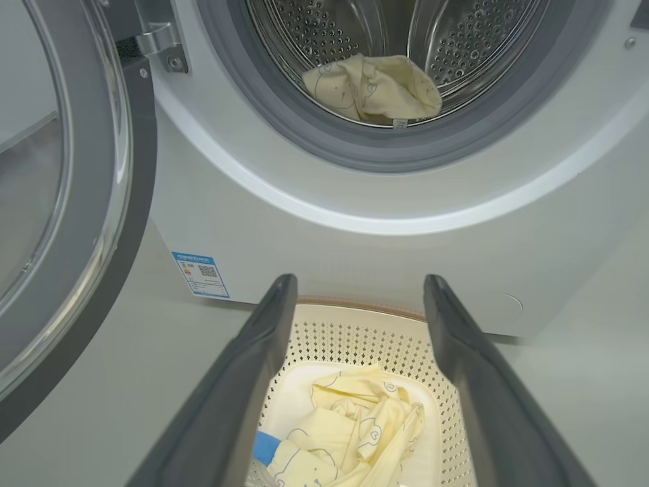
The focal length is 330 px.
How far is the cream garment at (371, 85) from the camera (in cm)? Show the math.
Physical span ~ 6.5 cm
Edges: (371, 58), (373, 114)
Apparent span = sqrt((373 - 371)**2 + (114 - 58)**2) = 56 px
Distance = focal length * physical span / apparent span = 330 * 6.5 / 56 = 38.3 cm
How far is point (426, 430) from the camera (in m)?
0.43
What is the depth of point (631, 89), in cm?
27.3
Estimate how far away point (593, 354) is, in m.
0.55
